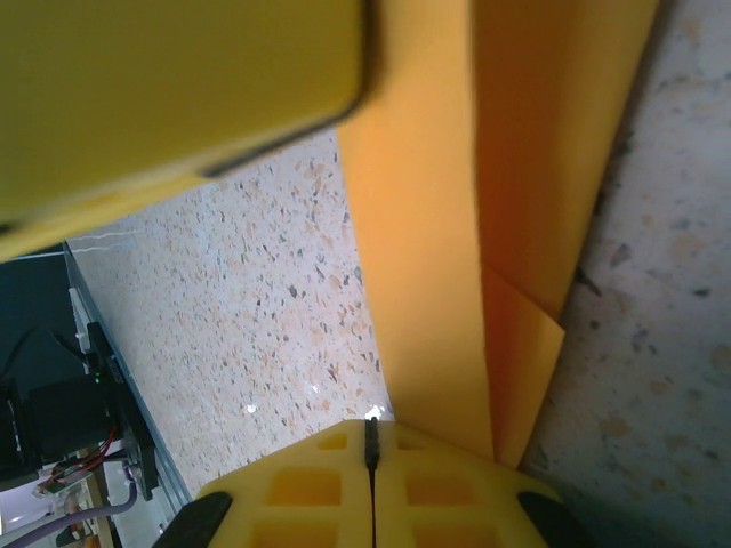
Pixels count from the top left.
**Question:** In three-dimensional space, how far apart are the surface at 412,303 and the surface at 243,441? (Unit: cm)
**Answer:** I get 13.2 centimetres.

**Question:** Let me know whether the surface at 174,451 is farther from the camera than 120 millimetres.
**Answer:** yes

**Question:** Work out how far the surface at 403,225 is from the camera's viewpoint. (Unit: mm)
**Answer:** It's 65 millimetres away.

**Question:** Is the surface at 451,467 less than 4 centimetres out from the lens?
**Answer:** no

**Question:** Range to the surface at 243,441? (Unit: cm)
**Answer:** 17.4 centimetres.

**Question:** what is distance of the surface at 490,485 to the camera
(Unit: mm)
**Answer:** The depth is 64 millimetres.

